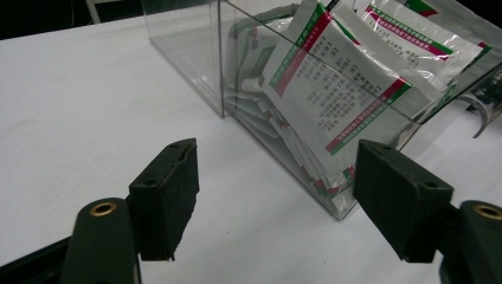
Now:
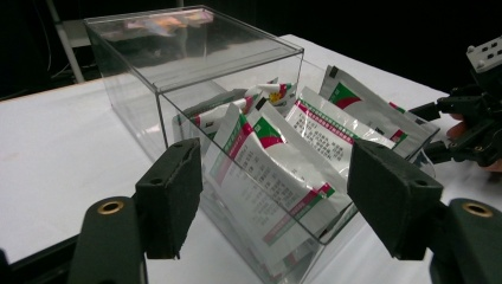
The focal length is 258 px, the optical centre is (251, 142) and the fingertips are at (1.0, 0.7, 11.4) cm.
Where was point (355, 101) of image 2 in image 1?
[430, 14]
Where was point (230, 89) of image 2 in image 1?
[288, 4]
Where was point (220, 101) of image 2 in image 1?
[276, 17]
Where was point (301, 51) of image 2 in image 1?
out of view
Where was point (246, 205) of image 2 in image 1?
[312, 110]
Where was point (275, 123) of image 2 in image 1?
[347, 24]
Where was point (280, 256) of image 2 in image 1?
[343, 164]
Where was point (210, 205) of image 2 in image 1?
[260, 127]
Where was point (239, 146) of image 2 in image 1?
[316, 36]
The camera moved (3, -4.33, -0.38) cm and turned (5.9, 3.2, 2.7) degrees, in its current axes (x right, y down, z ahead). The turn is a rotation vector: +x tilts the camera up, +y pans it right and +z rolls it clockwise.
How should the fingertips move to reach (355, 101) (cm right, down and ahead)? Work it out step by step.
Same point in image 1: (430, 14)
Lens distortion: small
Without the rotation = (430, 14) rotated by (-5.9, -3.2, -2.7) degrees = (397, 42)
Shift in y = 42 - 101 = -59 px
Pixels from centre = 42 - 142 = -100 px
Depth = (focal length * move down - pixels from centre * move ahead) / shift = (258 * (-4.33) - (-100) * (-0.38)) / (-59) = (-1117.14 - 38) / (-59) = -1155.14 / (-59) = 19.6 cm
Right of the camera = (x - centre x) * depth / focal length = (355 - 251) * 19.6 / 258 = 7.9 cm
Down from the camera = (y - centre y) * depth / focal length = (101 - 142) * 19.6 / 258 = -3.1 cm
From the fingertips = (right, down, depth) - fingertips = (7.9, -3.1, 19.6) - (1.0, 0.7, 11.4) = (6.9, -3.8, 8.2) cm
Between the fingers? no
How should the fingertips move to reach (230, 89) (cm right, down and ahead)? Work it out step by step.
Same point in image 1: (288, 4)
Lens distortion: small
Without the rotation = (288, 4) rotated by (-5.9, -3.2, -2.7) degrees = (266, 36)
Shift in y = 36 - 89 = -53 px
Pixels from centre = 36 - 142 = -106 px
Depth = (focal length * move down - pixels from centre * move ahead) / shift = (258 * (-4.33) - (-106) * (-0.38)) / (-53) = (-1117.14 - 40.28) / (-53) = -1157.42 / (-53) = 21.8 cm
Right of the camera = (x - centre x) * depth / focal length = (230 - 251) * 21.8 / 258 = -1.8 cm
Down from the camera = (y - centre y) * depth / focal length = (89 - 142) * 21.8 / 258 = -4.5 cm
From the fingertips = (right, down, depth) - fingertips = (-1.8, -4.5, 21.8) - (1.0, 0.7, 11.4) = (-2.8, -5.2, 10.4) cm
Between the fingers? no
